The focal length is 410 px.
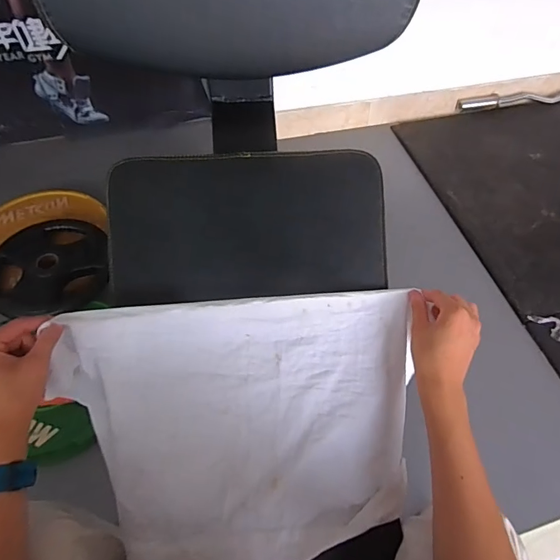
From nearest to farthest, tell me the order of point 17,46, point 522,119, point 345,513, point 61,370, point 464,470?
point 464,470, point 345,513, point 61,370, point 17,46, point 522,119

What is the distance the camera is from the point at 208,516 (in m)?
0.504

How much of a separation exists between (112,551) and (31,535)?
0.125 m

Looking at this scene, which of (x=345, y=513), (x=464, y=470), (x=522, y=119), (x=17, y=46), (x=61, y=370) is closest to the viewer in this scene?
(x=464, y=470)

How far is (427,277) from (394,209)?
0.273 m

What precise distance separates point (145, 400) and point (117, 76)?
1460 mm

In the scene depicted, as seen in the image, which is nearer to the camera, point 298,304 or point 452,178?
point 298,304

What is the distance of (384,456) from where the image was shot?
510 mm

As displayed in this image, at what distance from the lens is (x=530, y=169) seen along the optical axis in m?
1.584

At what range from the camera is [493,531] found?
39.2 centimetres

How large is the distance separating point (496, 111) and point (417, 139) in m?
0.446

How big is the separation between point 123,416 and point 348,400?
280mm

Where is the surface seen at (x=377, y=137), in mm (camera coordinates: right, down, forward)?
(407, -591, 1686)

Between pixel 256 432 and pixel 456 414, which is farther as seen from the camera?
pixel 256 432

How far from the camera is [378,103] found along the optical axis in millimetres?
1681

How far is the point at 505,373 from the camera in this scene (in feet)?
4.008

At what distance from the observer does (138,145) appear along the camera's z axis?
5.914 feet

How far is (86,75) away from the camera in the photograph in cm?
157.4

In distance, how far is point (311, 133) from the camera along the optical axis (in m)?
1.685

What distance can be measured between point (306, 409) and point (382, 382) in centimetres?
10.2

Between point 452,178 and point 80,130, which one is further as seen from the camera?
point 80,130

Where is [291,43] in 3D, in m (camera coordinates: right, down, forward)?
(0.018, -0.336, 0.581)

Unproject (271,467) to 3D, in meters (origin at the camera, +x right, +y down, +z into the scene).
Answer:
(-0.009, 0.230, 0.509)
